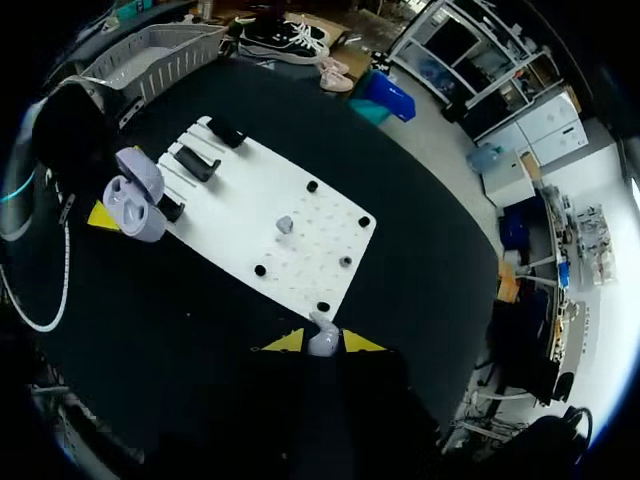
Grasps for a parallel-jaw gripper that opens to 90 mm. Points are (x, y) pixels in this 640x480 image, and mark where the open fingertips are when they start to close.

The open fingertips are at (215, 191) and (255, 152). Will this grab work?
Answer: No

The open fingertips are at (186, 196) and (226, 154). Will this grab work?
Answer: Yes

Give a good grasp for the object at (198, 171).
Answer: [[187, 183], [209, 157]]

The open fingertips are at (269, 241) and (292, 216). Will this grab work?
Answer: Yes

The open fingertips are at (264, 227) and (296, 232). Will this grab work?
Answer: Yes

